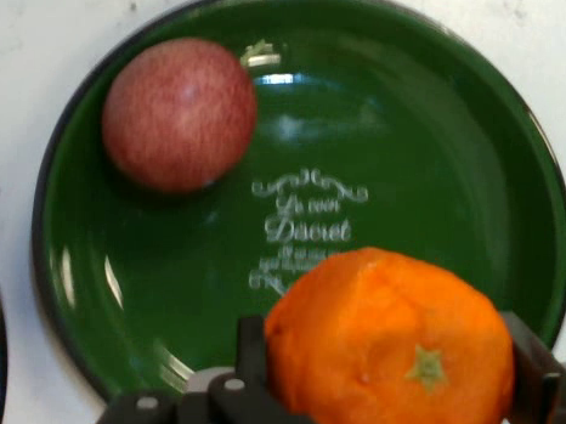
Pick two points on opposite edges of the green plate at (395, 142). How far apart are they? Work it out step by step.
Physical size ≈ 22.6 cm
Edge pixels: (35, 211), (549, 147)
Size in the image = √((549 - 35)² + (211 - 147)²) = 518 px
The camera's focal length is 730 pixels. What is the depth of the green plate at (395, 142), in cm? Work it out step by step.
Depth = focal length · physical size / size in the image = 730 · 22.6 / 518 = 31.8 cm
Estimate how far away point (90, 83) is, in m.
0.314
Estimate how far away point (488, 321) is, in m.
0.162
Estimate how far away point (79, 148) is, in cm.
31.2
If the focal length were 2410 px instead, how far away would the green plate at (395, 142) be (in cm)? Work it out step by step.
Depth = focal length · physical size / size in the image = 2410 · 22.6 / 518 = 105.1 cm
